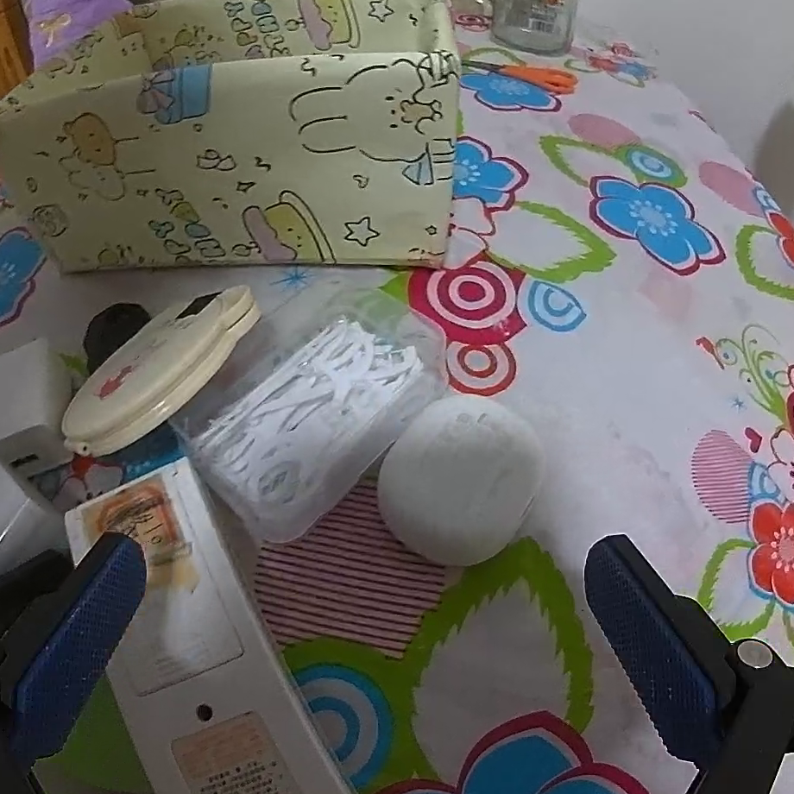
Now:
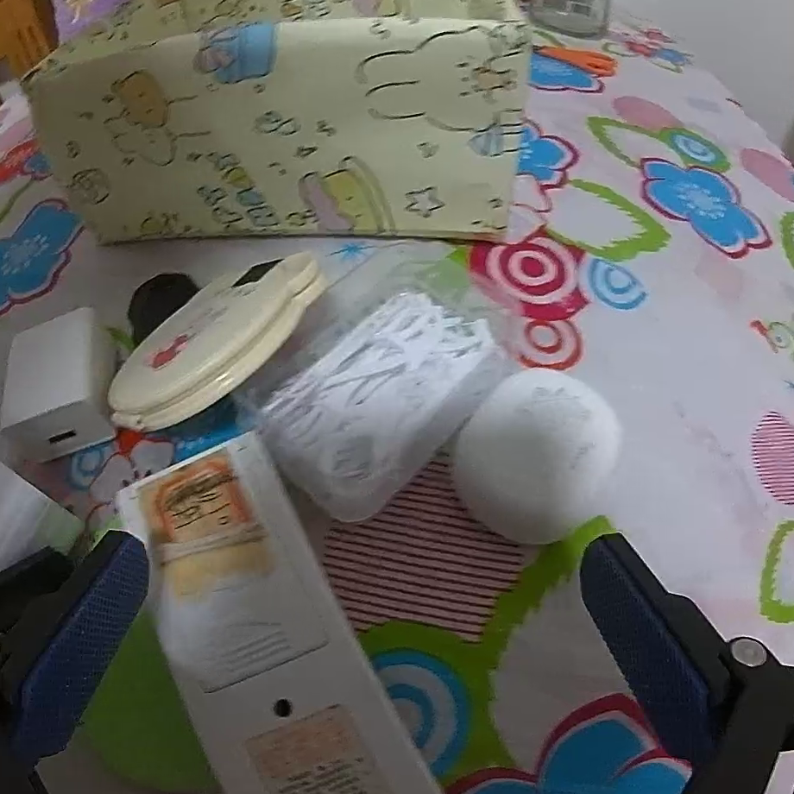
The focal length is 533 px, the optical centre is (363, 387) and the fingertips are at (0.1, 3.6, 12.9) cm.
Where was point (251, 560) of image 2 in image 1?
[180, 576]
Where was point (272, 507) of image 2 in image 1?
[200, 528]
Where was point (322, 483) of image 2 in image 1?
[251, 506]
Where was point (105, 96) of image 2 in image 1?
[58, 136]
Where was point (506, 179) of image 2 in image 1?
[440, 206]
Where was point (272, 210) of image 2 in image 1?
[218, 241]
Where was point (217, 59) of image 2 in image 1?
[158, 101]
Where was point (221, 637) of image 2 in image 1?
[152, 646]
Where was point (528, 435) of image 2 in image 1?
[450, 461]
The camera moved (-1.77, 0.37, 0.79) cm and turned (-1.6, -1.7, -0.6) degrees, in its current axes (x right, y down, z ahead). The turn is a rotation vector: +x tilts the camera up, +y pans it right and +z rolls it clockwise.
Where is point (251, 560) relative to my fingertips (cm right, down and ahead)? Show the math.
Match in image 1: (180, 576)
Lens distortion: too large to triangulate
Depth by eye ≈ 12.1 cm
Right of the camera ≈ -2.7 cm
Down from the camera ≈ 4.1 cm
From the fingertips = (right, down, depth) - fingertips = (-2.7, 4.1, 12.1) - (0.1, 3.6, 12.9) = (-2.8, 0.5, -0.8) cm
Between the fingers? maybe
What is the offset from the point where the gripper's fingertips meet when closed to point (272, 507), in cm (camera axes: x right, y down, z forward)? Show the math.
Match in image 1: (200, 528)
Lens distortion: too large to triangulate
Depth by eye ≈ 12.8 cm
Right of the camera ≈ -2.3 cm
Down from the camera ≈ 3.0 cm
From the fingertips = (right, down, depth) - fingertips = (-2.3, 3.0, 12.8) - (0.1, 3.6, 12.9) = (-2.4, -0.6, -0.1) cm
Between the fingers? maybe
